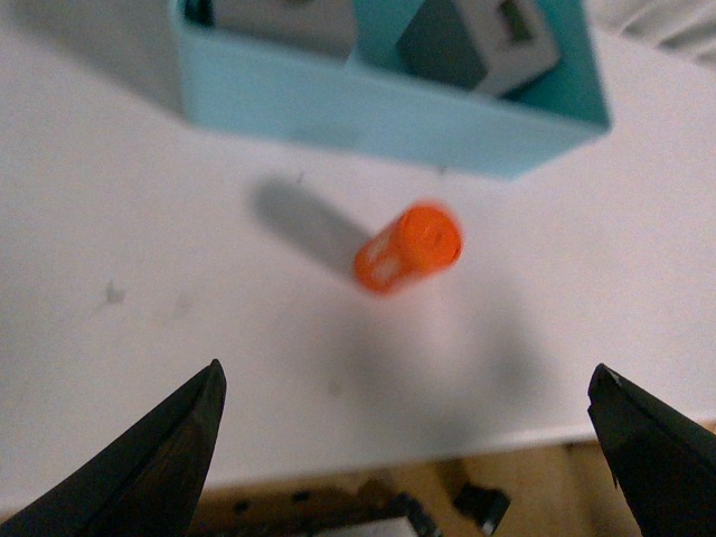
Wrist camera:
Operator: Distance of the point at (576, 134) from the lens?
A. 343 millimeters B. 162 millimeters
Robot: A
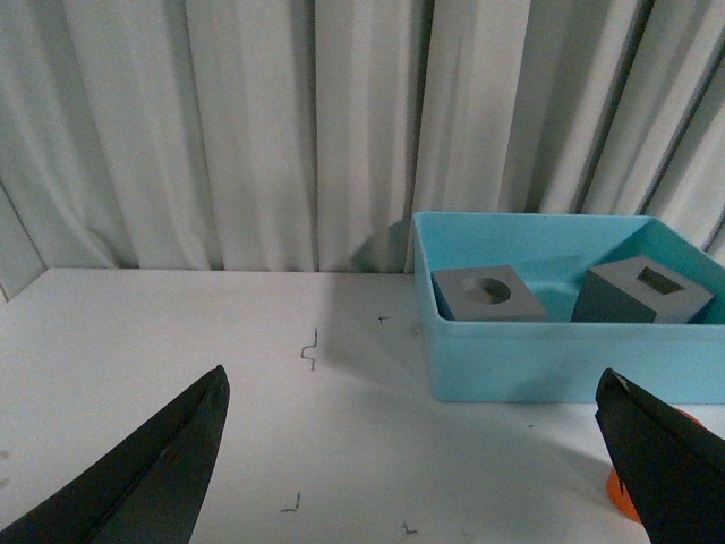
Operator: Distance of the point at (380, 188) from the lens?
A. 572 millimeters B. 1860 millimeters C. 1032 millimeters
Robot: A
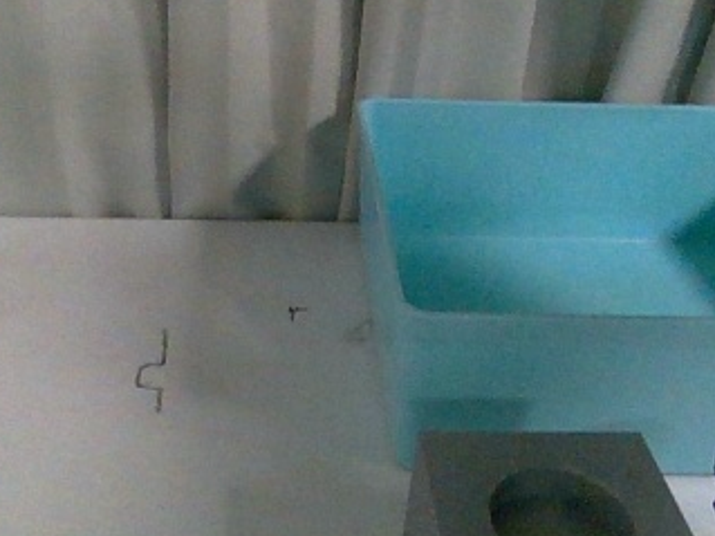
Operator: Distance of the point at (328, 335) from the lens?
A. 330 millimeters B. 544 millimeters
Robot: B
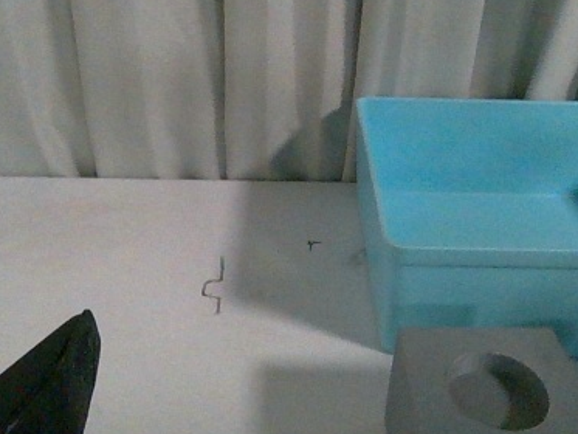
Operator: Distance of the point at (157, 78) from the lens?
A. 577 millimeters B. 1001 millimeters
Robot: A
